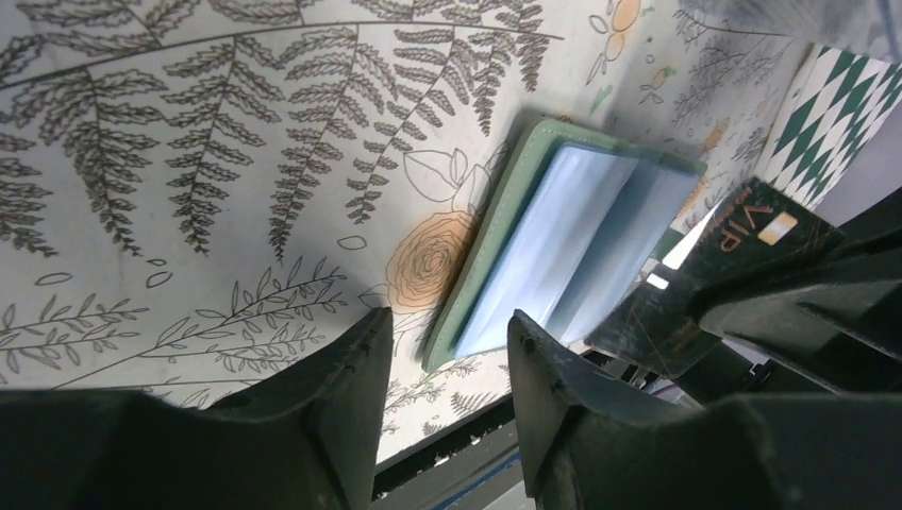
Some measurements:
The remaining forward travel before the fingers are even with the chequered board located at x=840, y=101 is 240 millimeters.
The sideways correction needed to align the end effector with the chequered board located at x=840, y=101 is 304 millimeters right.
